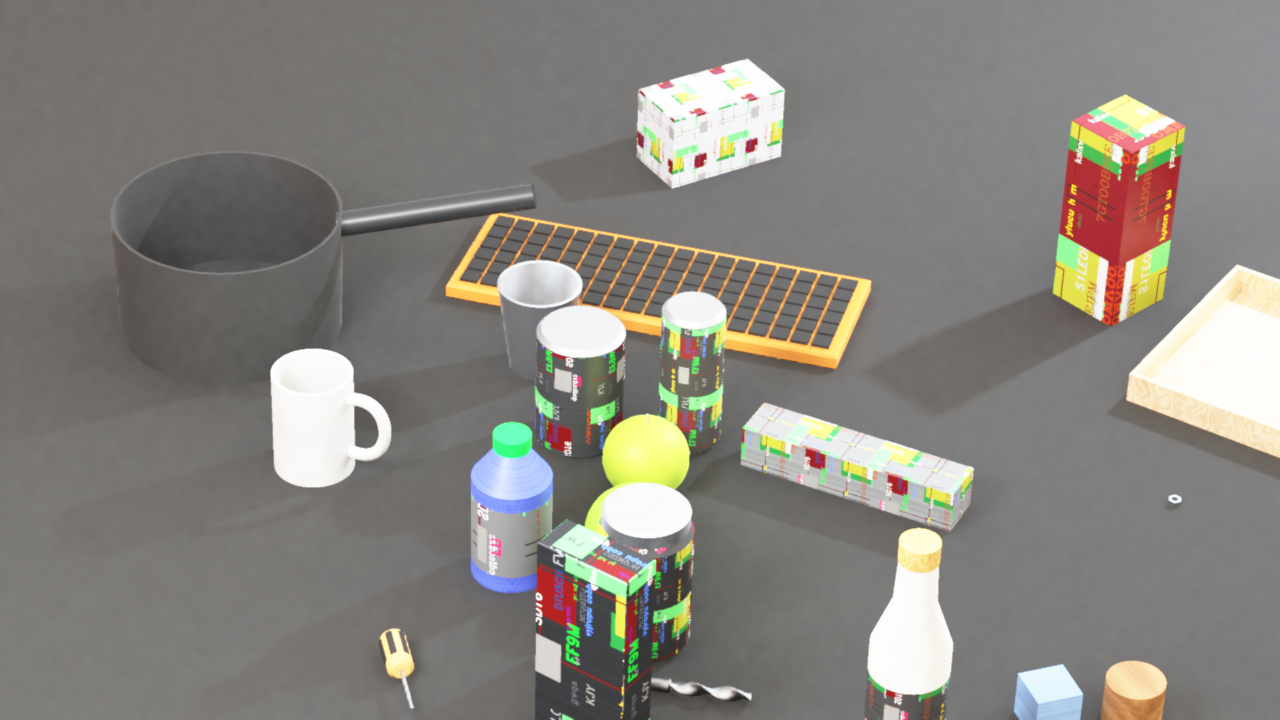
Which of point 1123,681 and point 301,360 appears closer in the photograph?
point 1123,681

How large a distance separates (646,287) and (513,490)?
17.20 inches

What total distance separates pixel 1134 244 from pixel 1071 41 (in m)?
0.507

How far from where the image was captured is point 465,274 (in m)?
3.235

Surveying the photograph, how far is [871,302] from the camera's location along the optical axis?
3.246 m

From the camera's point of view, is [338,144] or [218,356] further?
[338,144]

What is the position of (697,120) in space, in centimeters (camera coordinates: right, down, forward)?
(5.3, -22.3, 336.8)

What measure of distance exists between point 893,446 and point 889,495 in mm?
45

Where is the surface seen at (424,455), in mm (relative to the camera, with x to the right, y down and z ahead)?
(-181, 80, 3037)

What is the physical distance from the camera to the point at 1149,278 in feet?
10.603

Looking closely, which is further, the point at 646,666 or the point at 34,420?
the point at 34,420

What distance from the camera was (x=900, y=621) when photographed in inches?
102.33

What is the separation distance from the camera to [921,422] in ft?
10.157

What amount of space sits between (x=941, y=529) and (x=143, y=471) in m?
0.662

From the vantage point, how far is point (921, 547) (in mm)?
2571

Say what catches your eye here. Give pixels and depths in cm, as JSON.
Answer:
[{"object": "block", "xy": [1047, 695], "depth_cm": 274.3}, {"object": "keyboard", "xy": [660, 271], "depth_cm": 324.7}]

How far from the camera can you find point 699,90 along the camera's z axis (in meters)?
3.398

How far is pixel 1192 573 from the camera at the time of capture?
115.46 inches
